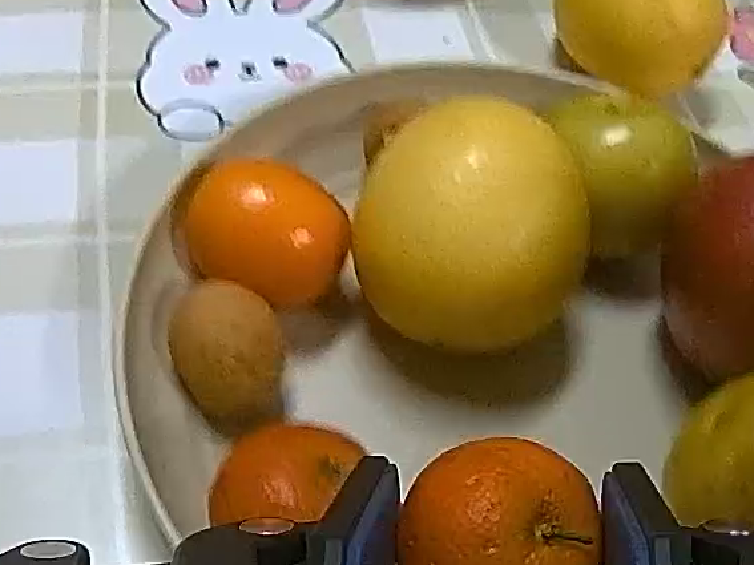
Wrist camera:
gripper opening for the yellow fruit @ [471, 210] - 5.4 cm
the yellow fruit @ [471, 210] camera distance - 21.4 cm
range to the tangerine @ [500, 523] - 14.2 cm
